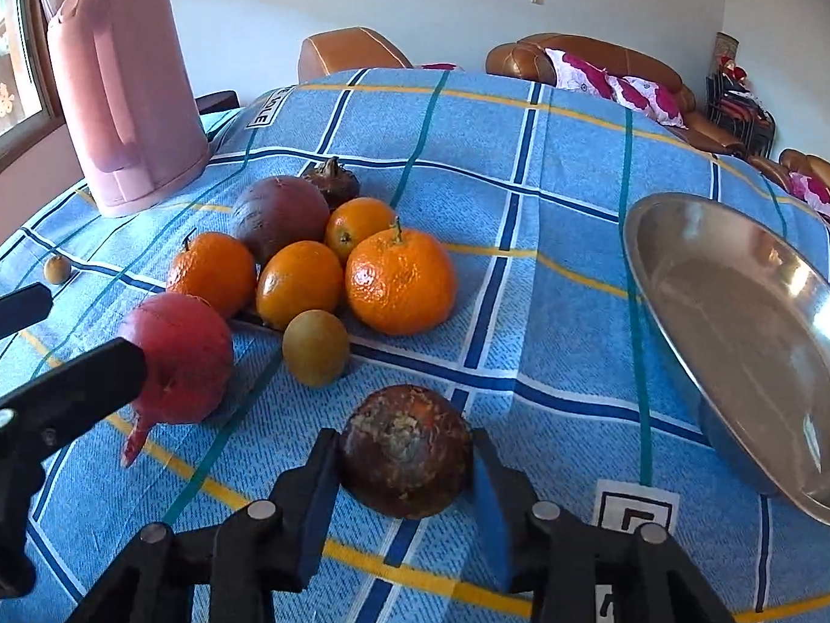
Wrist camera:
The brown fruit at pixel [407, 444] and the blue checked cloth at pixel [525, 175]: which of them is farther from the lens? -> The blue checked cloth.
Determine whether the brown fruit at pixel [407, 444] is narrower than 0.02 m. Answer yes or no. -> No.
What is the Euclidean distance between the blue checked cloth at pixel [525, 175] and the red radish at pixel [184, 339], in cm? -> Around 23.7 cm.
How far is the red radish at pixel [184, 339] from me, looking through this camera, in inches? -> Around 4.4 in.
